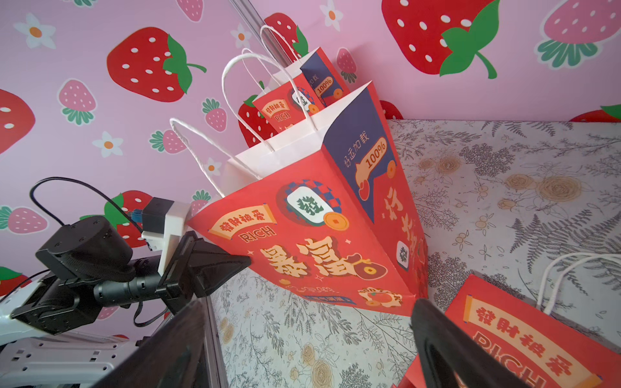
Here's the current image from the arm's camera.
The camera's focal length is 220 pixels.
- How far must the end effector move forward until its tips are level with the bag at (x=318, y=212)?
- about 0.103 meters
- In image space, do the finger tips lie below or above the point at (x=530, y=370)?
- above
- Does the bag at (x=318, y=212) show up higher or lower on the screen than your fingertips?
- higher
